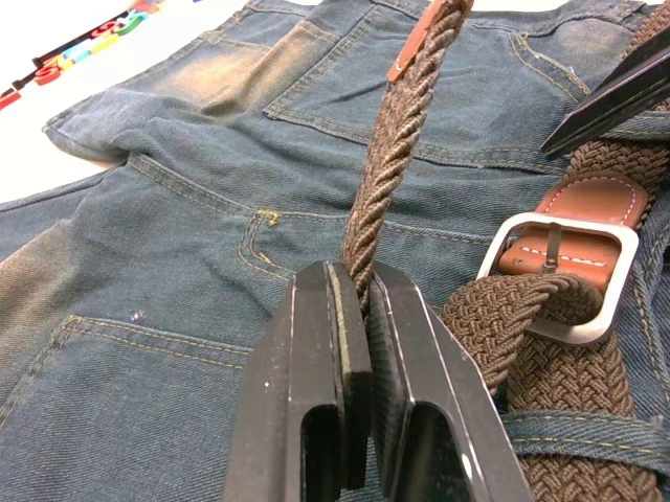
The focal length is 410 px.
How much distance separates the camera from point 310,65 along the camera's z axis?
339mm

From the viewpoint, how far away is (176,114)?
0.326 meters

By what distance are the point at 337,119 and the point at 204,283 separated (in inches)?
5.70

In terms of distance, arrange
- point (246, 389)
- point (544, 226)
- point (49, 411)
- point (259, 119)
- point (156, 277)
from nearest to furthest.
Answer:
point (246, 389), point (544, 226), point (49, 411), point (156, 277), point (259, 119)

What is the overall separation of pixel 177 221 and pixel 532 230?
199 mm

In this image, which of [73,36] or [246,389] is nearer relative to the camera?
[246,389]

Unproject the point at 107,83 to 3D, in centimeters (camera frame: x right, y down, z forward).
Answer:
(-25.5, -19.1, 46.6)

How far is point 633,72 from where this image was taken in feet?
0.472

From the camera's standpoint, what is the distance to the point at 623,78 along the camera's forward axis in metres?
0.147

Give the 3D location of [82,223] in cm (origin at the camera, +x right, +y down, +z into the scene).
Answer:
(-15.8, -1.7, 25.9)

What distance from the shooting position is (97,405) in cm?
18.5

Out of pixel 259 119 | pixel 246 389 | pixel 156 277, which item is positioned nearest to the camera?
pixel 246 389

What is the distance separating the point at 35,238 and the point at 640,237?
31.9cm

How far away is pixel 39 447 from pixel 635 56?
0.292m

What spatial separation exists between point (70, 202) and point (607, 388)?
13.11 inches

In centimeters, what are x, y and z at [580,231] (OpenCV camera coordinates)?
(8.9, -0.7, 14.6)

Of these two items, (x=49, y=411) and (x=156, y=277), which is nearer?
(x=49, y=411)

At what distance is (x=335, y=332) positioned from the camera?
6.8 centimetres

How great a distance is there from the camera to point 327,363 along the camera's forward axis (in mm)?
62

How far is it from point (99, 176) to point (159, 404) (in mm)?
209

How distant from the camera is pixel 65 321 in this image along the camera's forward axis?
217mm

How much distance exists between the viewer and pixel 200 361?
18.7cm

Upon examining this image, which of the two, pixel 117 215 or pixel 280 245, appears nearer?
pixel 280 245
